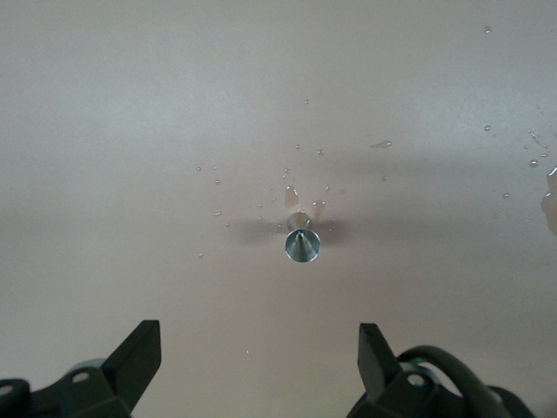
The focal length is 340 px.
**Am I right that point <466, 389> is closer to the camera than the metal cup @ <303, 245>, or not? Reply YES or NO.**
YES

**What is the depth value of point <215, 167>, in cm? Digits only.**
54.4

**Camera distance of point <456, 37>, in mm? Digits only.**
495

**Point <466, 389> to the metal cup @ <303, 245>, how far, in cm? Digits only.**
35.8

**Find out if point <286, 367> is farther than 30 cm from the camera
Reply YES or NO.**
YES

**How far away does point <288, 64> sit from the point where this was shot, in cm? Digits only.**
50.7

